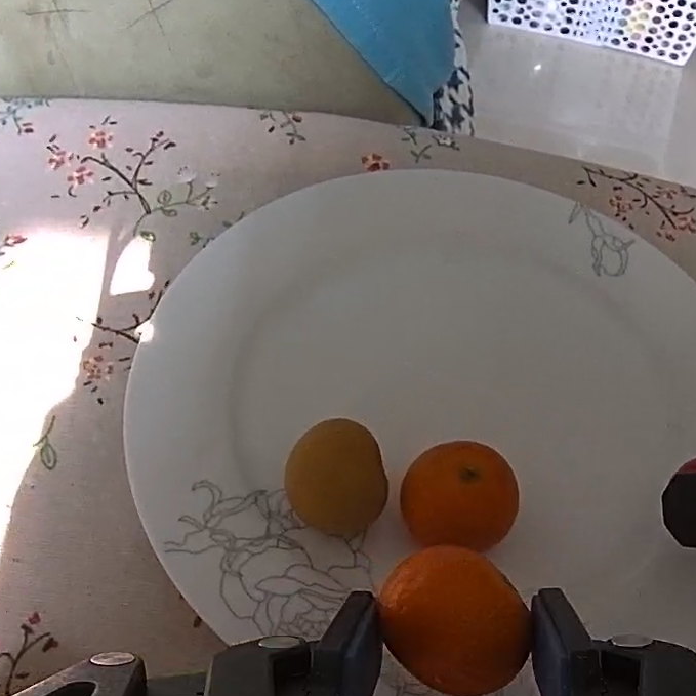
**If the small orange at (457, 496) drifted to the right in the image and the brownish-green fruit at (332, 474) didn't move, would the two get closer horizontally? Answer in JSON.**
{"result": "no"}

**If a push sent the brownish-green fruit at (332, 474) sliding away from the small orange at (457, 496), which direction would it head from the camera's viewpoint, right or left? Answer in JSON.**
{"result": "left"}

